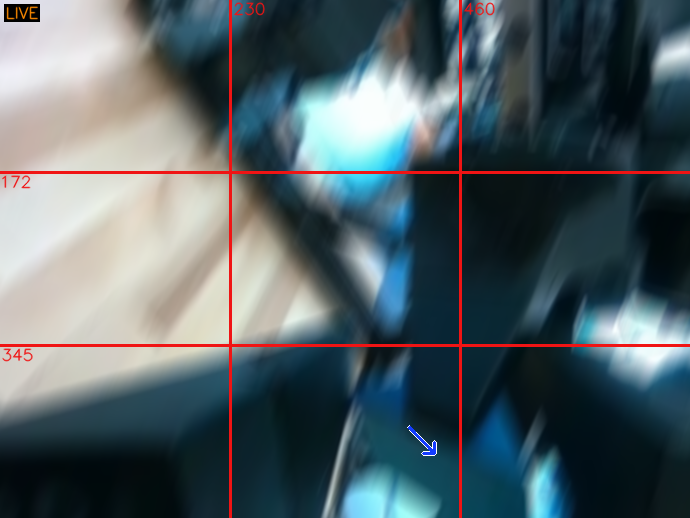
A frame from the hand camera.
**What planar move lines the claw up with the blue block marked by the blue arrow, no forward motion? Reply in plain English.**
Correction is 0.3 centimeters to the left and 0.9 centimeters down.

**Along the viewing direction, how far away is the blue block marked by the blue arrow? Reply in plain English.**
I'd say 8.8 centimeters.

